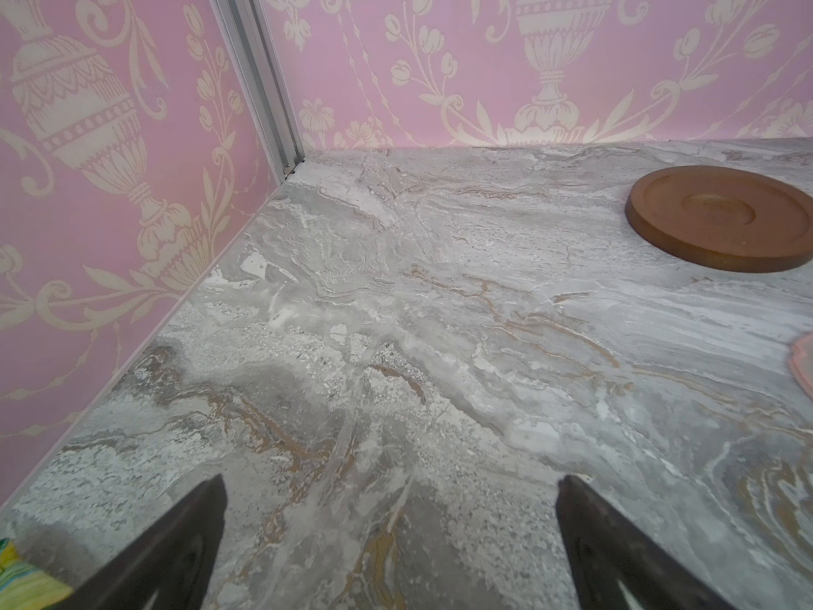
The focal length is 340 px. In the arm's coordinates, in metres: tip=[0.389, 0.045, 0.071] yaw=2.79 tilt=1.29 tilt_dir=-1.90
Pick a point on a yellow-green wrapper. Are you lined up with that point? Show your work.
Yellow-green wrapper: pixel (11, 575)
Spot straight below the gripper: (406, 552)
Gap right in the picture: about -0.154 m
Gap up in the picture: about -0.007 m
Picture right, in the arm's axes = (cos(yaw), sin(yaw)) = (cos(2.79), sin(2.79)) = (-0.939, 0.344)
Picture up, in the arm's axes = (-sin(yaw), cos(yaw)) = (-0.344, -0.939)
Move = gap right * picture right + gap up * picture up = -0.154 * (-0.939, 0.344) + (-0.007) * (-0.344, -0.939) = (0.147, -0.046) m
Target = tip + move = (0.389, 0.045) + (0.147, -0.046) = (0.536, -0.001) m
Distance to move = sqrt(0.147^2 + (-0.046)^2) = 0.154 m
Lined up (within 0.02 m)? 0.154 >= 0.02, so no
